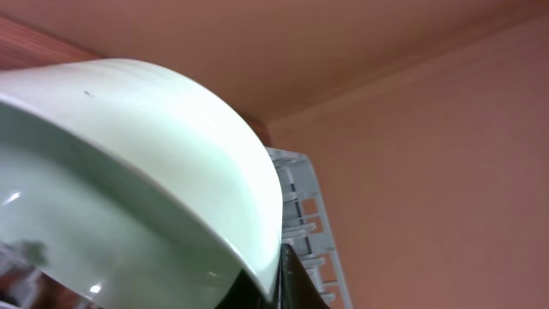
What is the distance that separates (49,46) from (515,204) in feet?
1.982

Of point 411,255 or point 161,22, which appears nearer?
point 161,22

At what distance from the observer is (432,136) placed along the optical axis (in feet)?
1.524

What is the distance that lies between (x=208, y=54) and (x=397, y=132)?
13.78 inches

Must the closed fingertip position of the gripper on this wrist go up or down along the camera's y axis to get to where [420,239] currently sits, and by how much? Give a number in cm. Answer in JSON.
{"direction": "down", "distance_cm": 10.9}

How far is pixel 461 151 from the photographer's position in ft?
1.462

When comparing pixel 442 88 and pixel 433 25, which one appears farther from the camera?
pixel 442 88

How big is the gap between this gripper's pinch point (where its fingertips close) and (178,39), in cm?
25.8

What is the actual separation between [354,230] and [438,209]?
14.4 cm

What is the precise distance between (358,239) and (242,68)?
0.362m

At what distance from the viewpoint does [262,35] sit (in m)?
0.309

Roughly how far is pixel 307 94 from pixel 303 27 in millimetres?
198

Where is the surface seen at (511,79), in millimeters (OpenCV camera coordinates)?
(362, -113, 416)

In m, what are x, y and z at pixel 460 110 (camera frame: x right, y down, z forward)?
(0.305, -0.071, 0.446)

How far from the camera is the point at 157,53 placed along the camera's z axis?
11.62 inches

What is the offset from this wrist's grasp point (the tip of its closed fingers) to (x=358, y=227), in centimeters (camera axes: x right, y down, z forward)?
(15.9, 9.9, 41.5)

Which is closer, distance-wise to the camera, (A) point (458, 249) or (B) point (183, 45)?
(B) point (183, 45)

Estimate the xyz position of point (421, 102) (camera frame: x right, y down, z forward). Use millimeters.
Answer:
(256, -88, 472)

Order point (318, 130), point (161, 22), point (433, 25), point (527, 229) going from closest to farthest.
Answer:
point (161, 22) → point (433, 25) → point (527, 229) → point (318, 130)

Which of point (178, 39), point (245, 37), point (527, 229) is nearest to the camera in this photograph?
point (178, 39)

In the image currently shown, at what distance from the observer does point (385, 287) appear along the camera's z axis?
18.95 inches

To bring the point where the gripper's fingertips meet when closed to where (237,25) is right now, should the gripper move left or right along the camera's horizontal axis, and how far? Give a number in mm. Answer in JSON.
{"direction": "left", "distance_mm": 35}

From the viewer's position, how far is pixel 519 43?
0.411m

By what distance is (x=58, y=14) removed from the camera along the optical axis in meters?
0.216

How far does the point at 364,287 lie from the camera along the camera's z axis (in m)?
0.495

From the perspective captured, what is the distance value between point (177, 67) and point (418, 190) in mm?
423

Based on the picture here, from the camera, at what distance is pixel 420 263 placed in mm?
464
